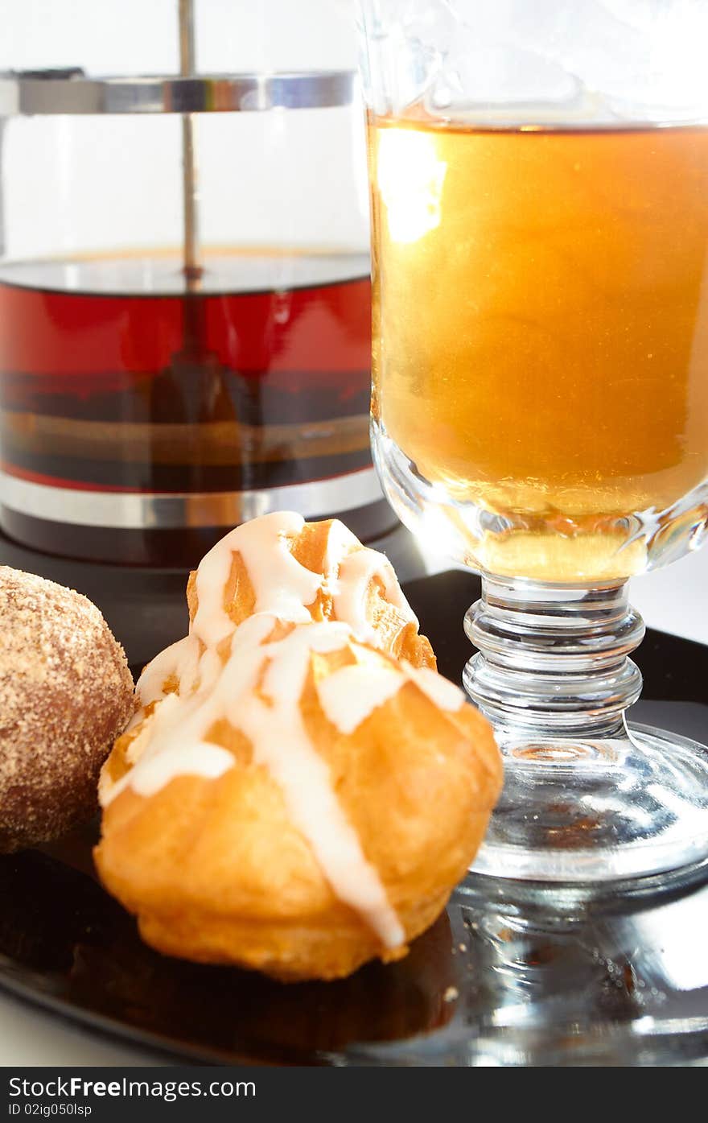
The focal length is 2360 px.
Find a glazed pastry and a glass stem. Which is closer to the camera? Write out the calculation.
Glazed pastry: at (294, 795), depth ≈ 31.3 cm
Glass stem: at (553, 659), depth ≈ 38.9 cm
Compare the depths: 31.3 < 38.9
Closer: glazed pastry
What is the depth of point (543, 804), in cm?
38.1
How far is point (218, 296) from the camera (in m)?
0.499
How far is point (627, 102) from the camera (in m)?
0.357
